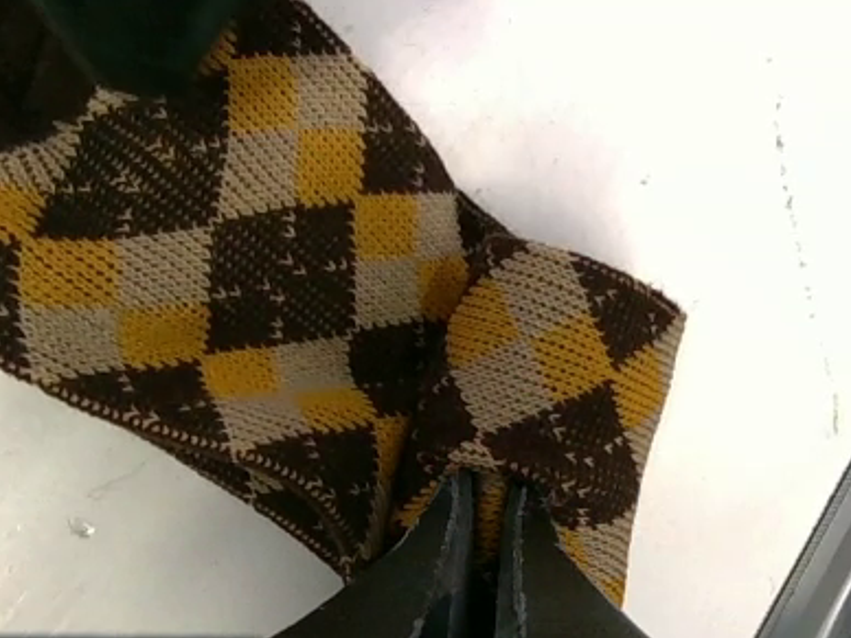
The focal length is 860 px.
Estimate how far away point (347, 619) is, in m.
0.084
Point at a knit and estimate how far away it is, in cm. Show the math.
Location: (240, 266)
Edge pixels: (152, 442), (372, 78)
Apparent size = √((372 - 152)² + (442 - 78)²) = 425 px
Real size ≈ 7.4 cm
Distance = focal length · real size / apparent size = 860 · 7.4 / 425 = 15.0 cm
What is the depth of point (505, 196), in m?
0.187
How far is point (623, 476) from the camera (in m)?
0.148
